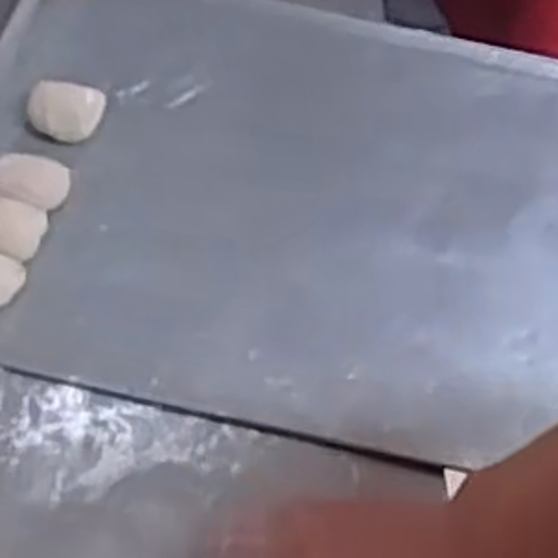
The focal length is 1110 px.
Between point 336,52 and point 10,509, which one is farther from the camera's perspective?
point 336,52

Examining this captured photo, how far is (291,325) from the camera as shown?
0.679 meters

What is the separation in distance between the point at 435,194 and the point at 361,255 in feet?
0.237

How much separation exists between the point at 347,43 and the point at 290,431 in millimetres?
310

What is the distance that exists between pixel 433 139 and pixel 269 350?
20.7 cm

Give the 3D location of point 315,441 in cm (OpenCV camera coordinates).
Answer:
(2.1, 9.3, 63.6)

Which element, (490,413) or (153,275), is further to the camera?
(153,275)

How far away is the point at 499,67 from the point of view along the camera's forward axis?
0.793 meters

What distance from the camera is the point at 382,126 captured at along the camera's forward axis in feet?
2.538

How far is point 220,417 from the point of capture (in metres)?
0.643

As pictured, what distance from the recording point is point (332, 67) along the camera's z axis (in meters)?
0.795

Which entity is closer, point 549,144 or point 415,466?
point 415,466

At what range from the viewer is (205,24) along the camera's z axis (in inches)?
32.22

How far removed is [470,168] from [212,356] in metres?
0.227

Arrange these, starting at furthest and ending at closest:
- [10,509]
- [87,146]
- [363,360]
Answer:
[87,146] > [363,360] > [10,509]

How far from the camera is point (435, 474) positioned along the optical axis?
0.625 m

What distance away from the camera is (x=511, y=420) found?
0.632 m

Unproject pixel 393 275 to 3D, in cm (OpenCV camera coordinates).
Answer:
(7.2, -0.2, 70.1)

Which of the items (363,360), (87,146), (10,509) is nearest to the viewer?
(10,509)

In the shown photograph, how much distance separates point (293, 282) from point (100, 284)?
0.395ft

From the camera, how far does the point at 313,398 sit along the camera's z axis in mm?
646

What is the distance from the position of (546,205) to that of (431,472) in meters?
0.213

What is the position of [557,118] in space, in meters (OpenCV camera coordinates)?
(0.194, -0.112, 0.773)
